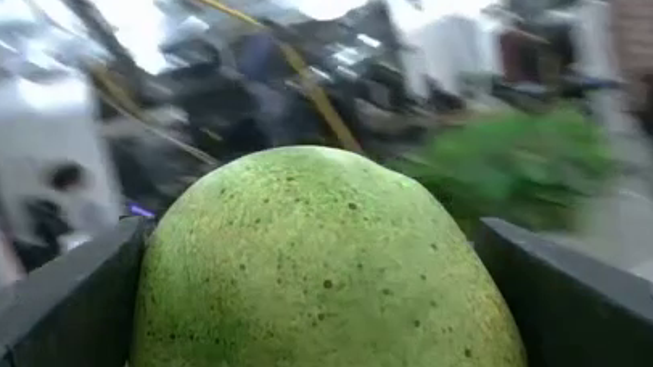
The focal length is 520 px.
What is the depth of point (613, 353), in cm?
7.1
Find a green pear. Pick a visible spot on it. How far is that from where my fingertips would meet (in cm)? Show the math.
Where the fingertips would meet: pixel (320, 236), depth ≈ 10.9 cm
Green pear: pixel (325, 327), depth ≈ 7.6 cm
Forward = object depth - fingertip depth = 7.6 - 10.9 = -3.3 cm
Right of the fingertips ≈ -0.2 cm
Down from the fingertips ≈ 0.8 cm
Straight-line distance = sqrt(forward^2 + right^2 + down^2) = sqrt((-3.3)^2 + (-0.2)^2 + 0.8^2) = 3.4 cm
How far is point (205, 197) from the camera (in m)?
0.094
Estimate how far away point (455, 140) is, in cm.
57.3
